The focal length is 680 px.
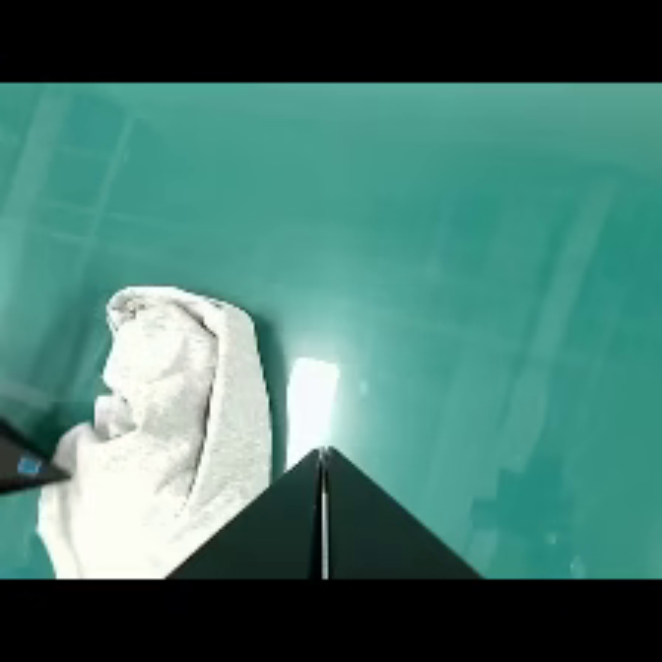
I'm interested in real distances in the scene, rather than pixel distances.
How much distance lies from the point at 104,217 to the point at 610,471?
0.46m

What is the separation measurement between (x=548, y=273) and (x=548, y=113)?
124mm

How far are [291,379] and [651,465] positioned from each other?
0.856 feet

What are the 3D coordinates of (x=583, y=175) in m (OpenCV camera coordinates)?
(0.215, -0.139, 0.493)

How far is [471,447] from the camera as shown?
0.49m

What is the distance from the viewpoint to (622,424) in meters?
0.47

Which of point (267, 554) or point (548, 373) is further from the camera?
point (548, 373)

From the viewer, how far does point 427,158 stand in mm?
528

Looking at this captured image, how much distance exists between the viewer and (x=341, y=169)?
1.794 ft

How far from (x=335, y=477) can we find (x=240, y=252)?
43.3 centimetres

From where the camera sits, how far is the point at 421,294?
514 millimetres

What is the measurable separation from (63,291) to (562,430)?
43.1 cm

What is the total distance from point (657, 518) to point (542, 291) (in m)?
0.17

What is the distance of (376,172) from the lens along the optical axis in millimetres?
538

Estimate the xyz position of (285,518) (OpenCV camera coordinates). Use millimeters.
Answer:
(0, 28, 126)

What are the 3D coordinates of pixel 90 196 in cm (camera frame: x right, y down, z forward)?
(-17.8, -15.5, 61.4)

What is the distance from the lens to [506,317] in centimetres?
49.3

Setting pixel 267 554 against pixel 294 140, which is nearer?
pixel 267 554

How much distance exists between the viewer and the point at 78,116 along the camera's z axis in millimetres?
632

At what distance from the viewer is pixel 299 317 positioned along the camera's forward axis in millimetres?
541

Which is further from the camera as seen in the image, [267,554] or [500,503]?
[500,503]
